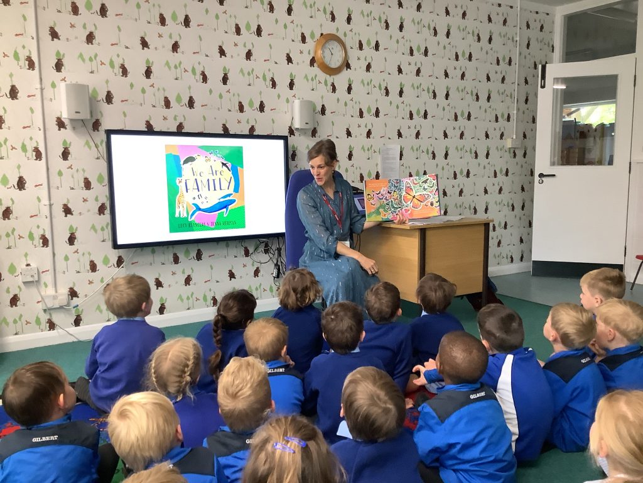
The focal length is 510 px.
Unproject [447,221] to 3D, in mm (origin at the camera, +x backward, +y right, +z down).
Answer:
(-3613, 886, -144)

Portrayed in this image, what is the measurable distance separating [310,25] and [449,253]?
221 cm

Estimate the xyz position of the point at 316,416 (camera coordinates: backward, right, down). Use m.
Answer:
(-2.11, -0.02, 0.72)

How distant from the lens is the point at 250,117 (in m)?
4.04

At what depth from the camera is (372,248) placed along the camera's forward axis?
383cm

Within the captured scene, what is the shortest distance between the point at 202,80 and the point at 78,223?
1366 mm

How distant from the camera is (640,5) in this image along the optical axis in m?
4.88

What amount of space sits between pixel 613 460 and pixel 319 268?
2179 mm

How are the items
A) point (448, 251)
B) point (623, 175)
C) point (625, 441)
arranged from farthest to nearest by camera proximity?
point (623, 175) > point (448, 251) > point (625, 441)

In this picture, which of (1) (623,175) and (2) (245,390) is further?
(1) (623,175)

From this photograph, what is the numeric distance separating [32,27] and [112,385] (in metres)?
2.47

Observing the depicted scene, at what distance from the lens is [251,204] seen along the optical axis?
159 inches

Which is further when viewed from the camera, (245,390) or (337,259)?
(337,259)

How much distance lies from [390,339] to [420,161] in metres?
3.09

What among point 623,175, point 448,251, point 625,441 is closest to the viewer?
point 625,441

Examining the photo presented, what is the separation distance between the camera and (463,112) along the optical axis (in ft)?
17.0

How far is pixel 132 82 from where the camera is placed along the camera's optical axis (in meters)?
3.60

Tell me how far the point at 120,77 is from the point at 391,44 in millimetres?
2392

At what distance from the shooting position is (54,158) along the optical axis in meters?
3.41

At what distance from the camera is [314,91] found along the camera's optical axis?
4.30 m

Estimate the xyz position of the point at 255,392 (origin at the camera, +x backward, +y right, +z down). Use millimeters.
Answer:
(-1355, -173, 399)

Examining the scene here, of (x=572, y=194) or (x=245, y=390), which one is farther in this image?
(x=572, y=194)

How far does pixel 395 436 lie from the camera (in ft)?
4.33
